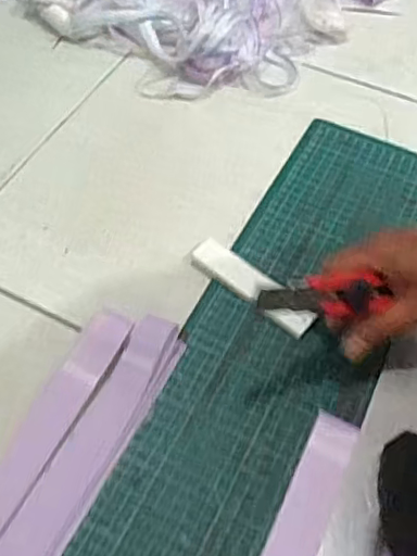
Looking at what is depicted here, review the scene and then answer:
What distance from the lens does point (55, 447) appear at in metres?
0.469

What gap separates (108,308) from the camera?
0.515 m

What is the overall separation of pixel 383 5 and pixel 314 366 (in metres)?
0.510

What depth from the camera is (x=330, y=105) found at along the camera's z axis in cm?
67.4

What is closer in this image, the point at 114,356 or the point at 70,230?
the point at 114,356

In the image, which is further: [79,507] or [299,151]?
[299,151]

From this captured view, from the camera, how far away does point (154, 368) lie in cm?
48.5

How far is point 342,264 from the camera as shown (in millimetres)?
461

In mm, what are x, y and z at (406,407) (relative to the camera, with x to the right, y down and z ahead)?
(147, 94, 478)

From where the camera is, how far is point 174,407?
490 millimetres

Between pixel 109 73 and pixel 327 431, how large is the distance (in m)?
0.448

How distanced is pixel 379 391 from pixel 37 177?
36.6cm

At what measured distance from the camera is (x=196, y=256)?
55.0cm

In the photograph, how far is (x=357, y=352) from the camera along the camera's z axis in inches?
18.27

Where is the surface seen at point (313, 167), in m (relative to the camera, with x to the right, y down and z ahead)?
(0.104, -0.109, 0.617)

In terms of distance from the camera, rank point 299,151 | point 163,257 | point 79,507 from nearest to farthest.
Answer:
point 79,507 < point 163,257 < point 299,151

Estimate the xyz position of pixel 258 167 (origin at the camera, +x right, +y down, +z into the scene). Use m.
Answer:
(0.051, -0.111, 0.628)

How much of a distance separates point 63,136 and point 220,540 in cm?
40.5

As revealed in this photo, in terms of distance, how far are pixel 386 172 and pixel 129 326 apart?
11.81 inches

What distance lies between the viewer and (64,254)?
0.565 metres

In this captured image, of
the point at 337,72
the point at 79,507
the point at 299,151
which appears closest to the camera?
the point at 79,507

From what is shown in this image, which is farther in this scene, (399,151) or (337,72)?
(337,72)

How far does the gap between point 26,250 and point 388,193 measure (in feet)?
1.117
